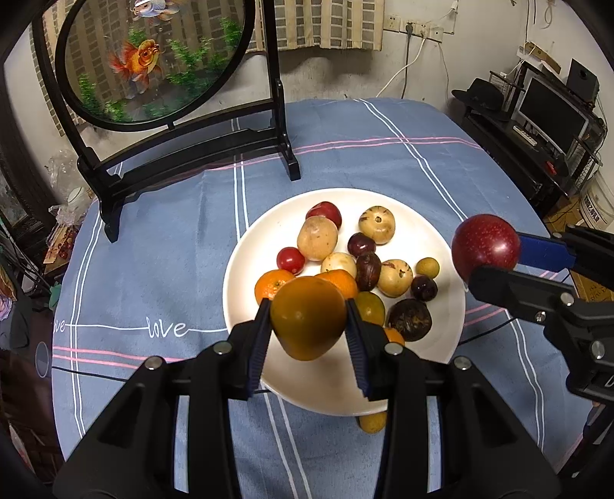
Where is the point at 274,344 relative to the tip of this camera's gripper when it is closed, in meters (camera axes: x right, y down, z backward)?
(-0.031, 0.065, -0.085)

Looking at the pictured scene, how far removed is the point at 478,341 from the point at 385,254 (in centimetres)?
16.1

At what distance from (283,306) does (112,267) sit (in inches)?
13.32

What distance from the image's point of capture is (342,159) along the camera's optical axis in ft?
1.222

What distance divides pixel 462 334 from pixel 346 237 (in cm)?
18.5

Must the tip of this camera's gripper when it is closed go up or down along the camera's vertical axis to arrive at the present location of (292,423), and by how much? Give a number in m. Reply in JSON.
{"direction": "down", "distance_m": 0.139}

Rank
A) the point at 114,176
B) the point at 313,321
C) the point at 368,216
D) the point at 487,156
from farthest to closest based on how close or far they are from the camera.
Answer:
the point at 487,156
the point at 114,176
the point at 368,216
the point at 313,321

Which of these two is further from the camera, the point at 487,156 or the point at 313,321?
the point at 487,156

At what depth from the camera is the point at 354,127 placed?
1.378 feet

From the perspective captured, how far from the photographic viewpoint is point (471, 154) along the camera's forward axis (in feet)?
1.245

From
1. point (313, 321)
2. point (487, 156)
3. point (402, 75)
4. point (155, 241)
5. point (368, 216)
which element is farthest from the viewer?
point (402, 75)

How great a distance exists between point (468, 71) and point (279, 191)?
4.354ft

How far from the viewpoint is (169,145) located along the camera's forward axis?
434 millimetres

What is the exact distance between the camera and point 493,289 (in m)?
0.077

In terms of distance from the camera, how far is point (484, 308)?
22.3 cm

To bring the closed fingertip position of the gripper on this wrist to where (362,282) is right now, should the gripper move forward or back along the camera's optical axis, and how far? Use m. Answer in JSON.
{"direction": "forward", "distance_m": 0.092}

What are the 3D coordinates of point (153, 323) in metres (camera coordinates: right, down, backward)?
(-0.183, 0.095, -0.227)

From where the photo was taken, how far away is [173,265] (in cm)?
27.4

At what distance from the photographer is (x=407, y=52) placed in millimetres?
734

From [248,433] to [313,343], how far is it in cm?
16.7

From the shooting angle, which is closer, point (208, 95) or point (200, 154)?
point (208, 95)

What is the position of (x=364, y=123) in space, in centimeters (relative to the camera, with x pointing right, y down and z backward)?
(11.7, -24.4, -42.6)

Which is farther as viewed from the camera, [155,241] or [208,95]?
[155,241]

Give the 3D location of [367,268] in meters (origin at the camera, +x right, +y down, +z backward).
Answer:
(0.059, 0.025, -0.223)

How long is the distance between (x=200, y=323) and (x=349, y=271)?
0.563ft

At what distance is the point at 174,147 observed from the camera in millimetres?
426

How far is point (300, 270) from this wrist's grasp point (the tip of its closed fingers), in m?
0.117
